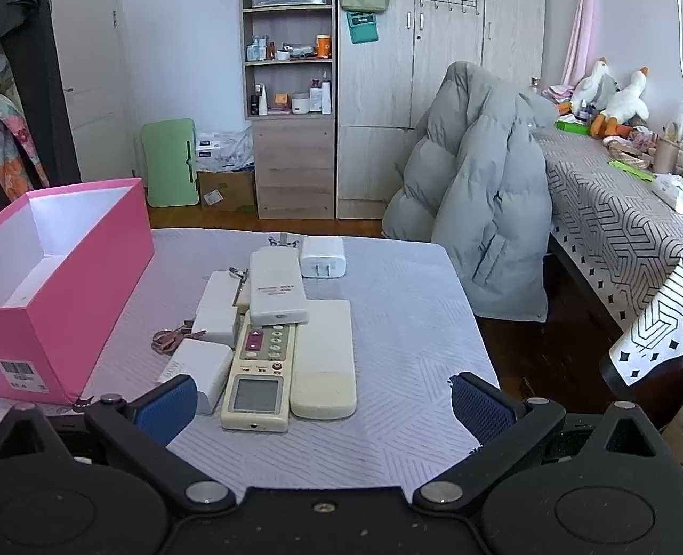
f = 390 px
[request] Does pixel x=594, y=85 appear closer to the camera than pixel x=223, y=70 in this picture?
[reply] yep
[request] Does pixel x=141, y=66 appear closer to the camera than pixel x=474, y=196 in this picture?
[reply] nope
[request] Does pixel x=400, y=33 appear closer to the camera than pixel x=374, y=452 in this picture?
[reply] nope
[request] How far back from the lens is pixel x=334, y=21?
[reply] ~1.68m
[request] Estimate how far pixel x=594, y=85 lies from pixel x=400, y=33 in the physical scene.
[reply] ~0.96m
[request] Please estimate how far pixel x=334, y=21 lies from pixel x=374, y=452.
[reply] ~1.99m
